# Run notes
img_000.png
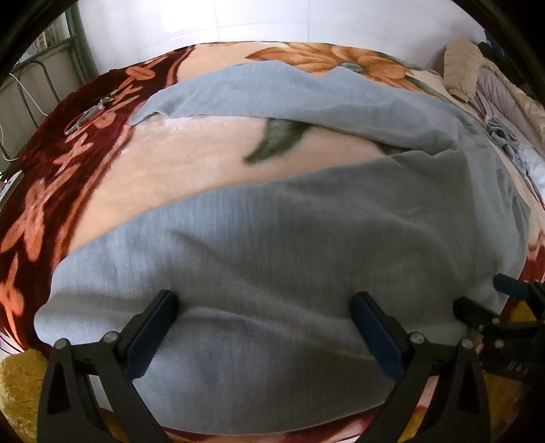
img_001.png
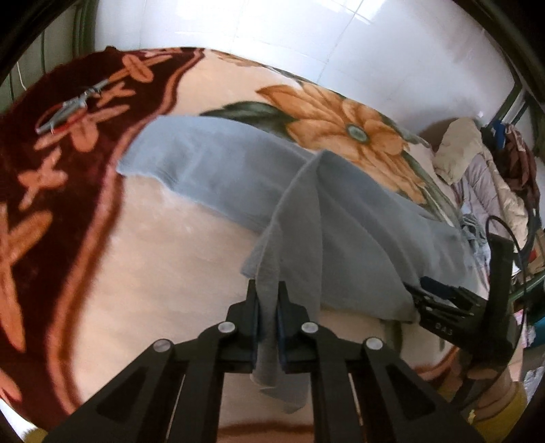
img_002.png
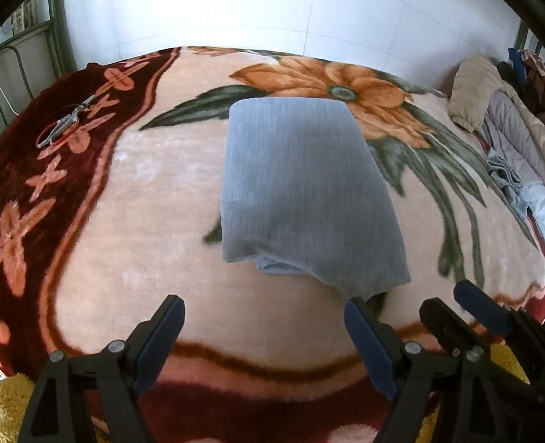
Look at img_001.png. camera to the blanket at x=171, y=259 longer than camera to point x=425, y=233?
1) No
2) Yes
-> 1)
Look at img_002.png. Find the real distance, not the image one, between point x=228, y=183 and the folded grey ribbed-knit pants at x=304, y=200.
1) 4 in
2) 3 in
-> 2)
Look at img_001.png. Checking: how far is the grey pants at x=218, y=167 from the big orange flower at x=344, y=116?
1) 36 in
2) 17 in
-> 2)
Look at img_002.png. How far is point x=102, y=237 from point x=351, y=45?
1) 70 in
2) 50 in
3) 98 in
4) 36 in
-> 4)
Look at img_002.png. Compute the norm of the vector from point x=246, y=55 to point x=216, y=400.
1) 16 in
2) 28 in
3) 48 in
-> 2)
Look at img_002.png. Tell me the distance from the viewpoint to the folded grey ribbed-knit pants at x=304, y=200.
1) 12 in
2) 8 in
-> 2)
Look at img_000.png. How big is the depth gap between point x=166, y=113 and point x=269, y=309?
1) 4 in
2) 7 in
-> 1)
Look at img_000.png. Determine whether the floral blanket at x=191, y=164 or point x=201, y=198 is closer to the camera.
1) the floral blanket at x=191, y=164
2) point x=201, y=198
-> 2)
